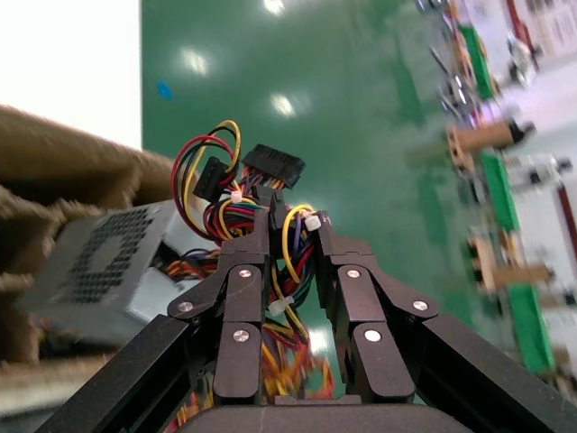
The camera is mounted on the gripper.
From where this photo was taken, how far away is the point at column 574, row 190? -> Approximately 407.2 cm.
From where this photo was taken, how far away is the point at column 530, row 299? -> Approximately 380.9 cm.
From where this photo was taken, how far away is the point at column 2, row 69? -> Approximately 61.8 cm.
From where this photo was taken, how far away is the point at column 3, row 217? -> Approximately 41.2 cm.
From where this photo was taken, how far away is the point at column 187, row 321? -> Approximately 9.8 cm.
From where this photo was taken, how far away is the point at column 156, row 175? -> Approximately 53.0 cm.
